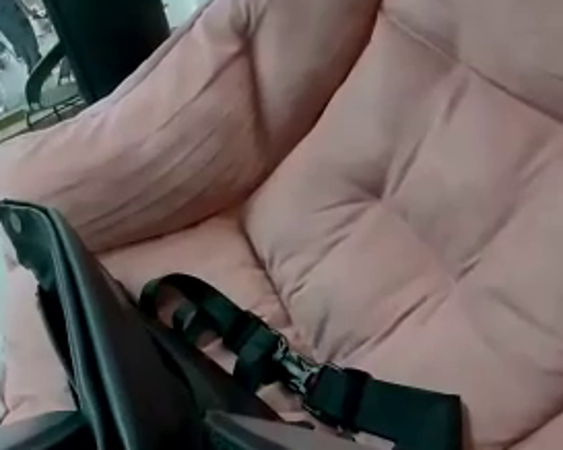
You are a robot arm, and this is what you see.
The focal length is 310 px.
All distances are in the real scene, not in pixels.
### Between point (320, 221) and point (46, 153), how far is it?
34.2 cm.

### Between point (97, 120) and point (409, 323), how far is it?
40.4 cm.

### Between point (227, 122) and point (124, 259), how far is it?
22.0 cm.

### What is the distance between the camera and point (124, 259)?
37.0 cm.

